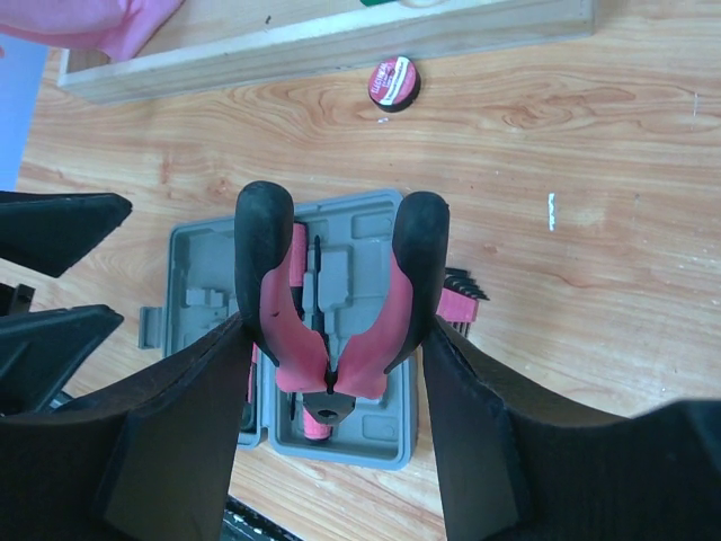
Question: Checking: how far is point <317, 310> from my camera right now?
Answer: It's roughly 354 millimeters from the lens.

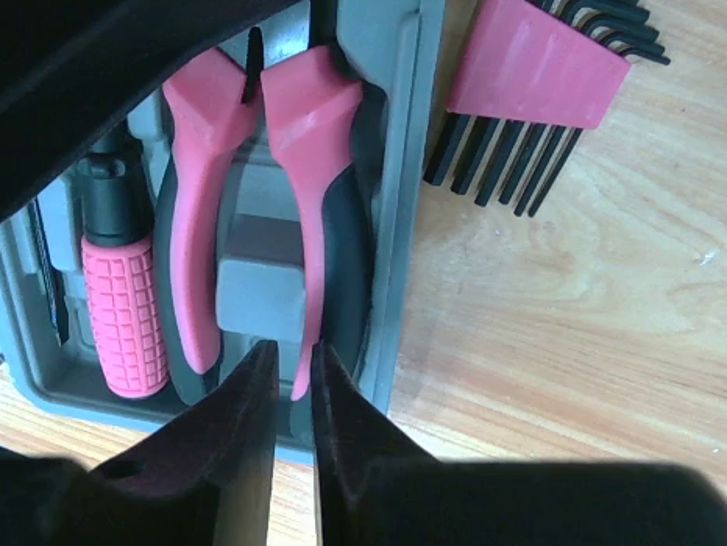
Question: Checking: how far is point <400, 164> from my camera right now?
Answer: It's roughly 135 millimeters from the lens.

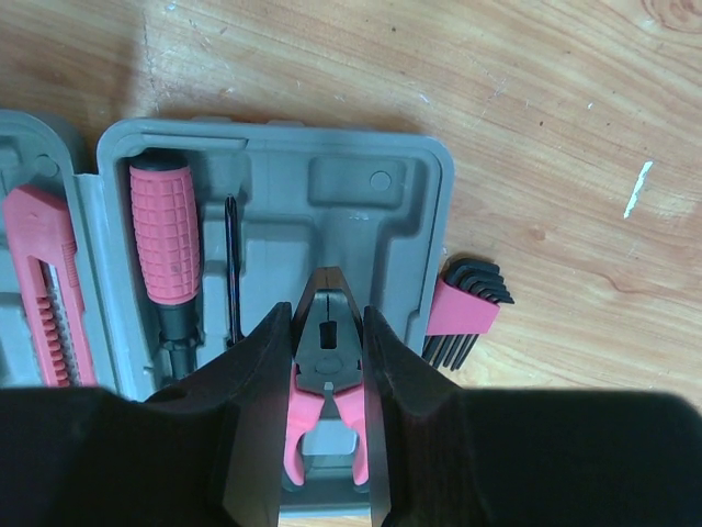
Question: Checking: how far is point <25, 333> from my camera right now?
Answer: It's roughly 173 millimeters from the lens.

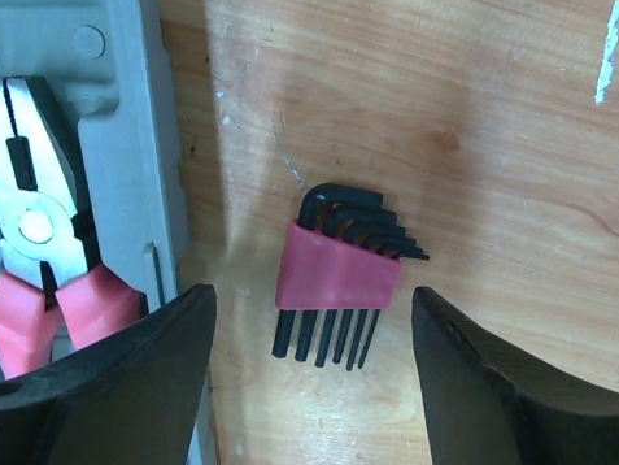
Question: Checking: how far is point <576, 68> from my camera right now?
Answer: It's roughly 129 millimeters from the lens.

